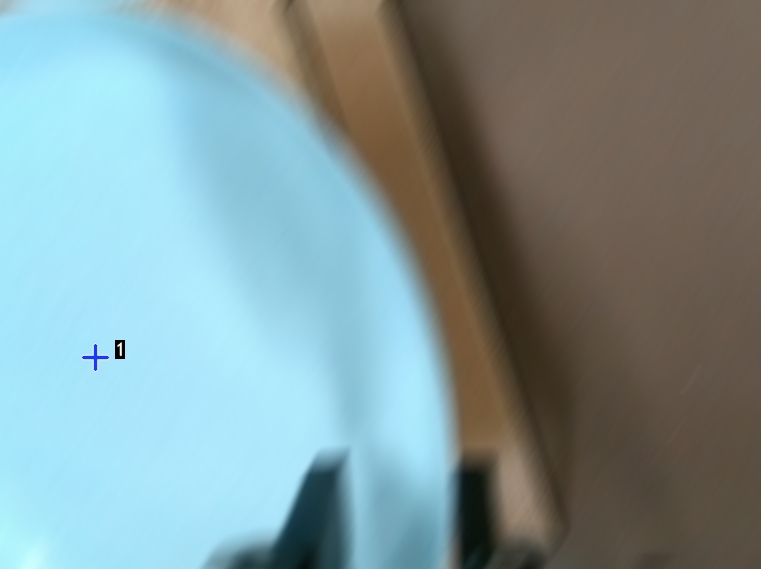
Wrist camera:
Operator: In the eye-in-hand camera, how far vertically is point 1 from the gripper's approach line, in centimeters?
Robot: Up: 1.9 centimeters
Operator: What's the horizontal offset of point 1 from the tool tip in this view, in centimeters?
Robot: Left: 7.8 centimeters
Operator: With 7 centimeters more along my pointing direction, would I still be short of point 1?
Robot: No
